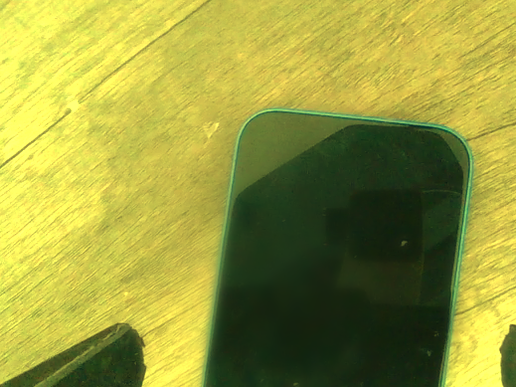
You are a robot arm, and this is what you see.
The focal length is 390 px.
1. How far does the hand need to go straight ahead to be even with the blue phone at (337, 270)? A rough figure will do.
1 in.
